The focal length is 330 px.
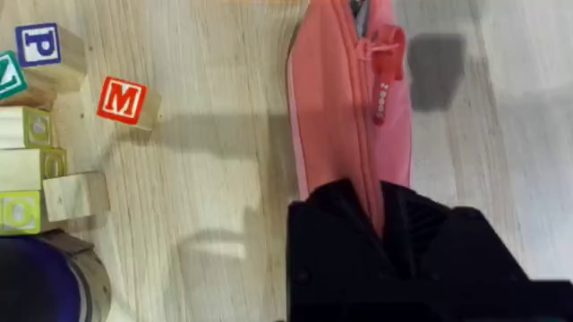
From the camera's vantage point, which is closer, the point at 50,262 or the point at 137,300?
the point at 50,262

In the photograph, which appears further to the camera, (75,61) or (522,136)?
(522,136)

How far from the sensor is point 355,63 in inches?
6.92

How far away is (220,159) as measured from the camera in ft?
0.851

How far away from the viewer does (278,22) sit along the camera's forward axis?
0.263 metres

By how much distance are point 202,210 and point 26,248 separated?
0.114m

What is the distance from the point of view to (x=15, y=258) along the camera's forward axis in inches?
7.69

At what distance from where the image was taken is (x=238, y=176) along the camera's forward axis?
0.260 m

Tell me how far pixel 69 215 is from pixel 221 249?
4.32 inches

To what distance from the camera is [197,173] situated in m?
0.259

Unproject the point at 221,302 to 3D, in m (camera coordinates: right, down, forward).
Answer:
(-0.049, 0.110, 0.257)

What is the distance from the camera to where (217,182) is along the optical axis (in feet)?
0.850

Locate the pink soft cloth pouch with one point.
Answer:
(349, 117)

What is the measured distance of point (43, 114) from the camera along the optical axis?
247mm

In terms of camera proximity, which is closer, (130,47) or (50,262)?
(50,262)

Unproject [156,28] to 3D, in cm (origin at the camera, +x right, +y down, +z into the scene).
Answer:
(-10.2, -10.9, 26.0)

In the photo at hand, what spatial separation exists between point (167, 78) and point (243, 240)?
14.2cm

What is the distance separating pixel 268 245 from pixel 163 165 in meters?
0.104
